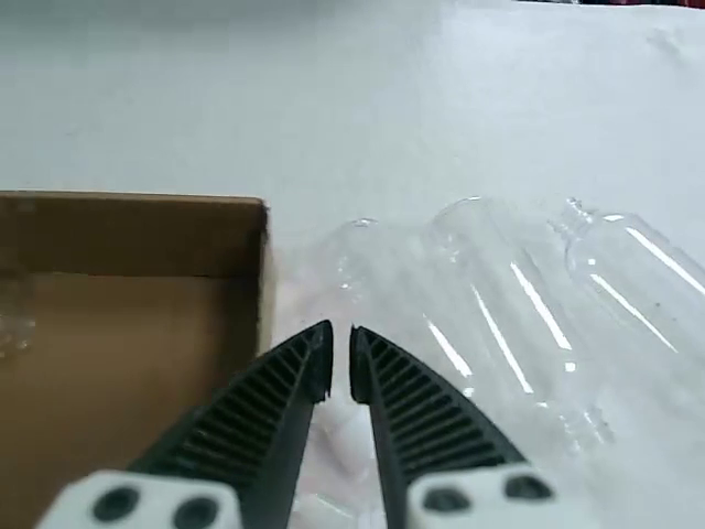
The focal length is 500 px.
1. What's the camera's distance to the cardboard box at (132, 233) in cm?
21.5 centimeters
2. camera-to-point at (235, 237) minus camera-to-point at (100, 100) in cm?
-10.3 centimeters
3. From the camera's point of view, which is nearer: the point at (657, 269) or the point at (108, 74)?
the point at (657, 269)
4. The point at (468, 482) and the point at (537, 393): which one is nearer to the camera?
the point at (468, 482)
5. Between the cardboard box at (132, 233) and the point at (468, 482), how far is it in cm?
18.5 centimeters
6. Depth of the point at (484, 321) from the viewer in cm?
24.2 centimeters
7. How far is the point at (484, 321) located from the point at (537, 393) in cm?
4.1 centimeters
